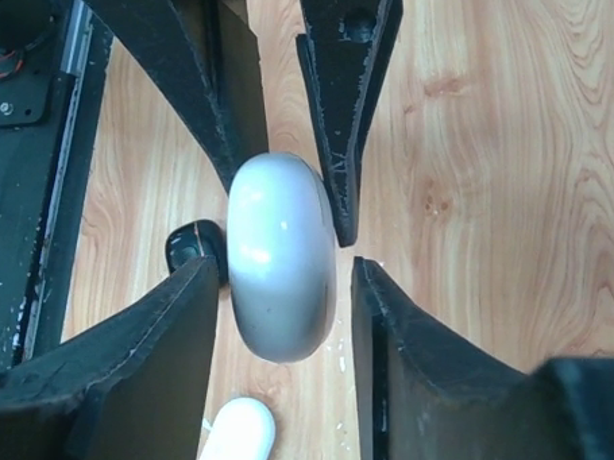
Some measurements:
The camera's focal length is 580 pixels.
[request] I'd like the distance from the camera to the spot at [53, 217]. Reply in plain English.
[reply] The distance between the lens and the spot at [53, 217] is 46.8 cm.
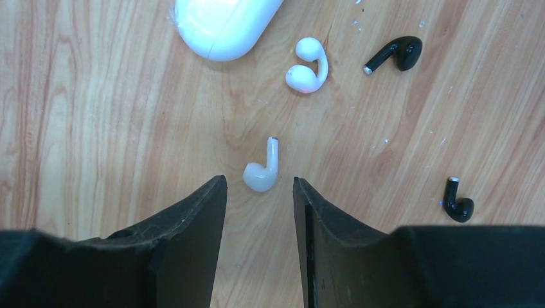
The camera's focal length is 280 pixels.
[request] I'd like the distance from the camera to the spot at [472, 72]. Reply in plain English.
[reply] The distance between the lens and the spot at [472, 72] is 16.9 cm.
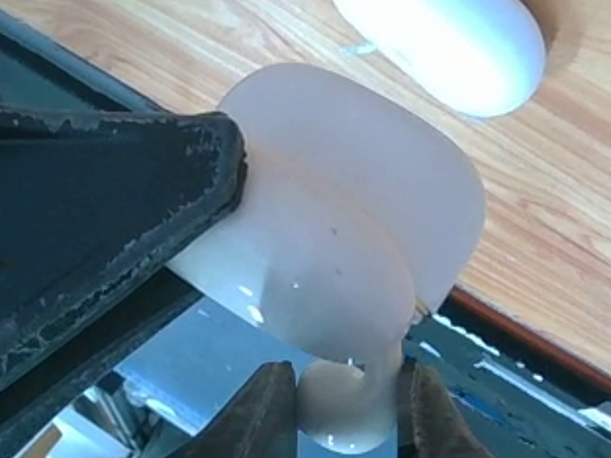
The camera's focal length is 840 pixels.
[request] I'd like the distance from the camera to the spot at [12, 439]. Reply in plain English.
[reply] The distance between the lens and the spot at [12, 439] is 12.7 cm.
